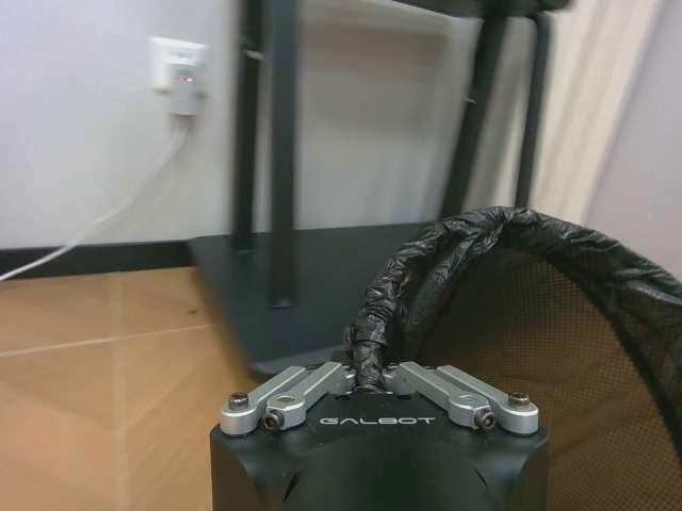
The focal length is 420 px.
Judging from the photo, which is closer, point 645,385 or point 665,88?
point 645,385

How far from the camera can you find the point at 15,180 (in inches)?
27.53

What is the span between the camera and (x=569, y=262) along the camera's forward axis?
0.830 feet

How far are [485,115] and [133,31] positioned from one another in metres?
0.708

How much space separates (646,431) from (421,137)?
88.9 centimetres

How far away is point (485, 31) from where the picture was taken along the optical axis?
0.864 meters

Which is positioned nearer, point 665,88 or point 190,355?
point 190,355

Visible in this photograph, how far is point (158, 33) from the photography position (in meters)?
0.701

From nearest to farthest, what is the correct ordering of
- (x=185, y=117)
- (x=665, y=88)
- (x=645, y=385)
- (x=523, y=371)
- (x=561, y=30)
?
(x=645, y=385)
(x=523, y=371)
(x=185, y=117)
(x=561, y=30)
(x=665, y=88)

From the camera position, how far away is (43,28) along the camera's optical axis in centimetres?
63.5

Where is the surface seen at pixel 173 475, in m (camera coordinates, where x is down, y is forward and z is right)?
(0.235, 0.459, -0.186)

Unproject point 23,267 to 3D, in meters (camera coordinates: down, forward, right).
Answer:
(0.009, 0.738, -0.566)

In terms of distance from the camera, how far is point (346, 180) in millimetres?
988

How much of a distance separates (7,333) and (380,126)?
803 mm

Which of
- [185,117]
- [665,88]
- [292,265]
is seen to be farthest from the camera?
[665,88]

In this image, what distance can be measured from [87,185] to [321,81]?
1.607ft

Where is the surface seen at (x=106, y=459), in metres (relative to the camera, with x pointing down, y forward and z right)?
(0.219, 0.463, -0.263)

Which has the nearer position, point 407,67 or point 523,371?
point 523,371

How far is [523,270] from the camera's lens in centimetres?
26.2

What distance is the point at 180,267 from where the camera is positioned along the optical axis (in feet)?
2.888

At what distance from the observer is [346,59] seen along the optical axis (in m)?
0.864

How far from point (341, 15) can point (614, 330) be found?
794mm

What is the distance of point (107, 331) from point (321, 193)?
0.524 m
